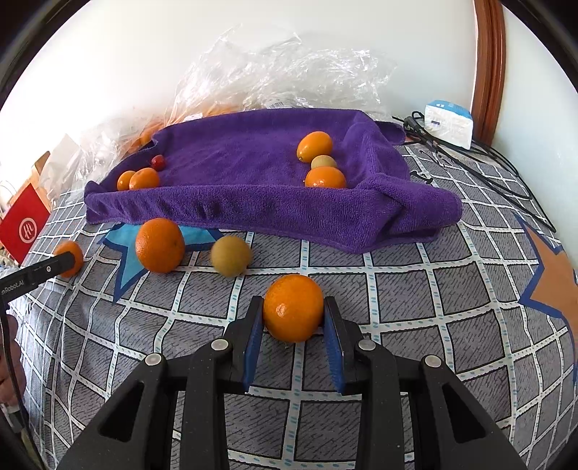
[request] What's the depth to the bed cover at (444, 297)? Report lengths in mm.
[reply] 114 millimetres
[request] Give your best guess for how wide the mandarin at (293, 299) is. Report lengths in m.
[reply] 0.029 metres
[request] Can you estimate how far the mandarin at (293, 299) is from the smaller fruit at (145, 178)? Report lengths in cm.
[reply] 22.1 centimetres
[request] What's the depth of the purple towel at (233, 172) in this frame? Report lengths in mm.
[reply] 225 millimetres
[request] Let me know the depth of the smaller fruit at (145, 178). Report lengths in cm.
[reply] 20.3 centimetres
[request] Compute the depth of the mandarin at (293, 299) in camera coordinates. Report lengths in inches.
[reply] 4.0 inches
